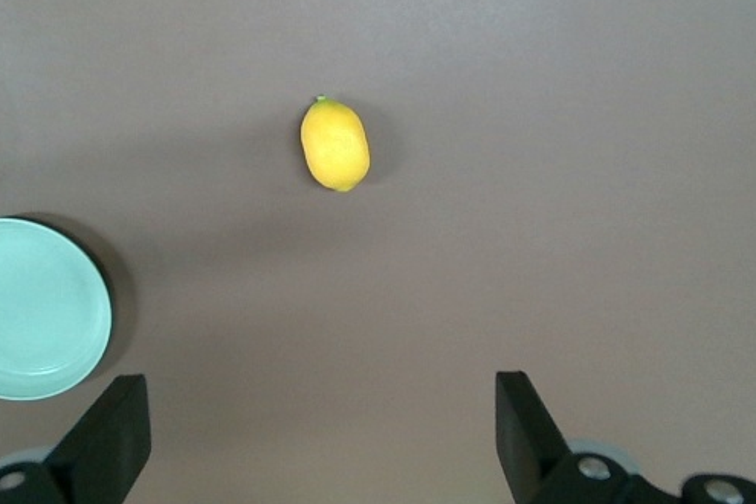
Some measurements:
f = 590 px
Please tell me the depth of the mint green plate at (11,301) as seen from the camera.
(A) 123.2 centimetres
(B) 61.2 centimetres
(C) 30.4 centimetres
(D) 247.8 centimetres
B
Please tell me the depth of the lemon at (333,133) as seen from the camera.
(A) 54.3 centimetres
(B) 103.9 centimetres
A
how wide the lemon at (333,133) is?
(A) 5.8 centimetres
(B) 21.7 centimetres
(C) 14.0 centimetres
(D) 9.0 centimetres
A
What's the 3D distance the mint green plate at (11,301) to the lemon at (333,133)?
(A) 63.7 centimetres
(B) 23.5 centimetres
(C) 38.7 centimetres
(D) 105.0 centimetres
C
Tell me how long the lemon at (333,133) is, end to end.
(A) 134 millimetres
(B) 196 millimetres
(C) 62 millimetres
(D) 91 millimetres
D
